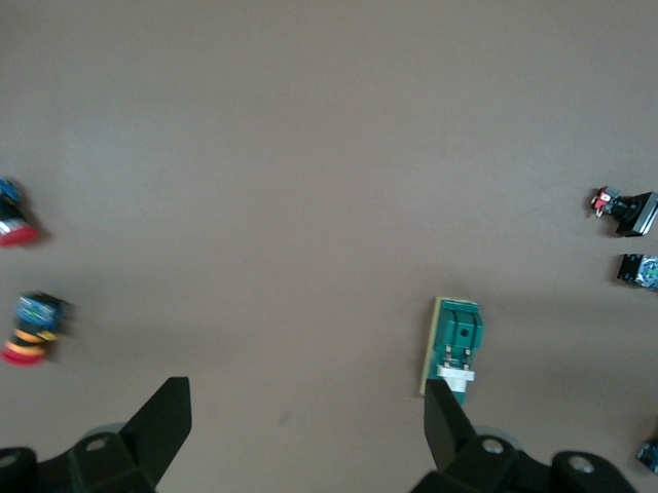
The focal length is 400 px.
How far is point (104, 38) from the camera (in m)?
0.444
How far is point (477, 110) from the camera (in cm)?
46.9
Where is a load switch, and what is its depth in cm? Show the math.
Location: (457, 345)
Opposite edges: (427, 344), (475, 354)
Size in the image = √((475 - 427)² + (354 - 344)²) = 49 px
Real size ≈ 5.5 cm
Distance = focal length × real size / size in the image = 400 × 5.5 / 49 = 44.9 cm
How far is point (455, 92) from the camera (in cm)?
46.7
